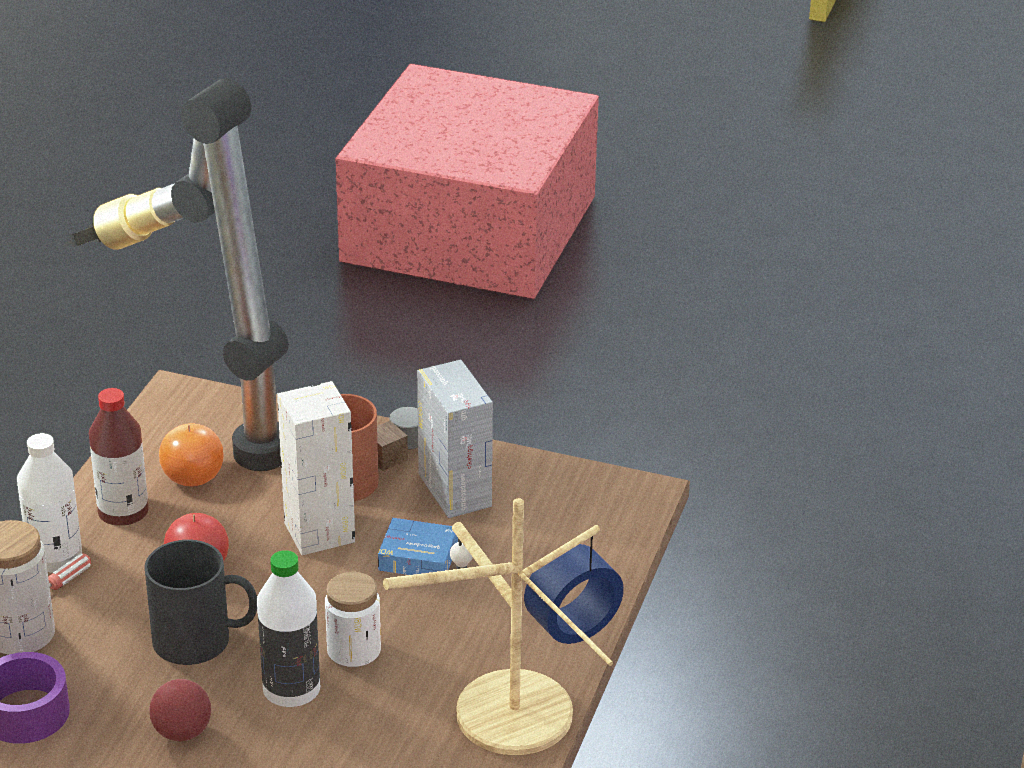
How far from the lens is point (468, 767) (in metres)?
2.525

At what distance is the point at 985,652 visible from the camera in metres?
3.659

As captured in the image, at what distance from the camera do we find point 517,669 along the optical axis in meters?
2.544

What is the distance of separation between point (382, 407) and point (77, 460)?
54.9cm

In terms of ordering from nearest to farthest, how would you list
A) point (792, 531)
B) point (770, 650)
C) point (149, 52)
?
point (770, 650)
point (792, 531)
point (149, 52)

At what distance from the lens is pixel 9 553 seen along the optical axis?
2.584 meters

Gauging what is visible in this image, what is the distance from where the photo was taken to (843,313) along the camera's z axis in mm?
4440

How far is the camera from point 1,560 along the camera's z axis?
2576mm

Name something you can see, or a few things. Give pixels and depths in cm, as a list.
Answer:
- jar [352, 619]: 260.4 cm

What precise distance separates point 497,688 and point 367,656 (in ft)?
0.512

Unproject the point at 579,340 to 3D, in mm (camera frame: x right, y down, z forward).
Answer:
(127, -82, 4353)

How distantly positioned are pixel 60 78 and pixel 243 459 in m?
2.451

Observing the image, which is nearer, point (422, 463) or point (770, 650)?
point (422, 463)

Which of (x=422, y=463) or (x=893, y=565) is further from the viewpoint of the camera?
(x=893, y=565)

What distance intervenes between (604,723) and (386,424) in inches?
30.67

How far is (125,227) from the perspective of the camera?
2873 mm

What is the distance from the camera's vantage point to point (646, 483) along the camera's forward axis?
2.939 metres

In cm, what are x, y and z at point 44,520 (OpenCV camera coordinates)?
(-55.2, 16.1, 273.6)
